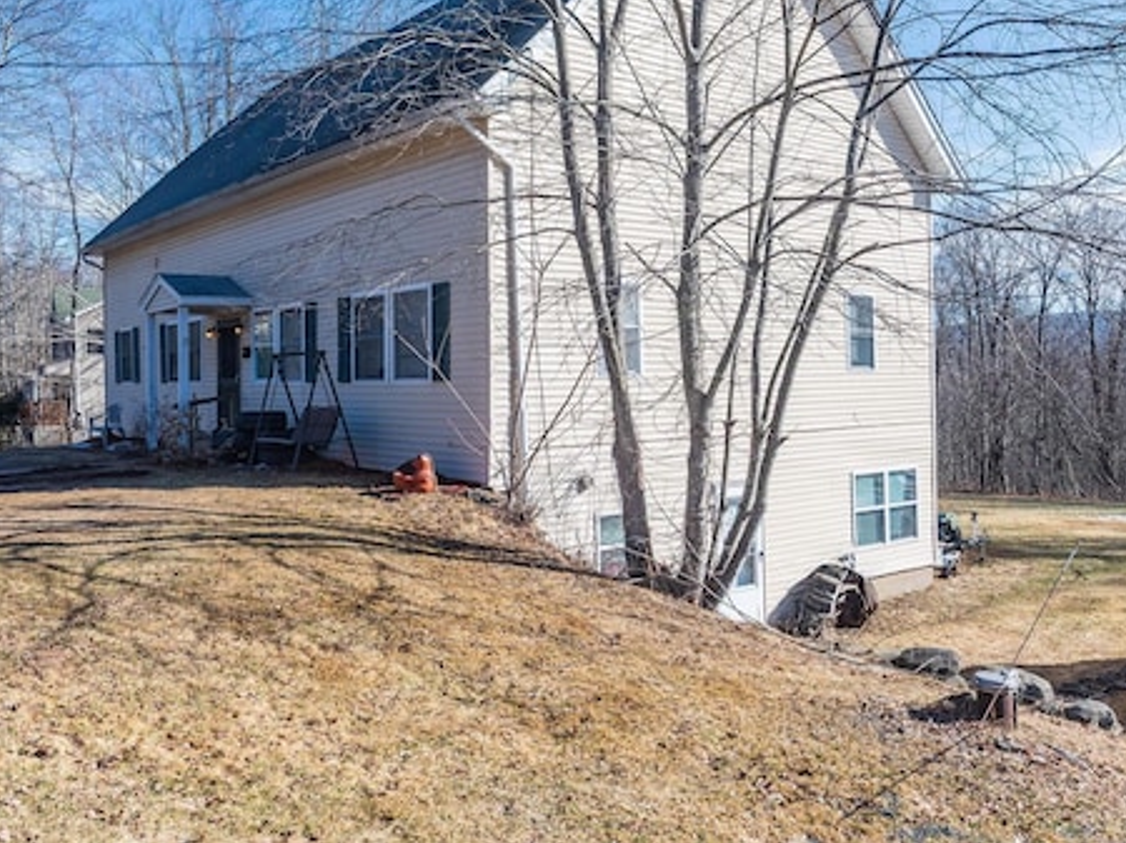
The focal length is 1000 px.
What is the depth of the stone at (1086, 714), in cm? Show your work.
Edges: (1059, 708), (1120, 722)
True size ≈ 38.8 cm
Apparent size = √((1120 - 1059)² + (722 - 708)²) = 63 px
Distance from the camera = focal length × true size / apparent size = 1000 × 38.8 / 63 = 615.9 cm
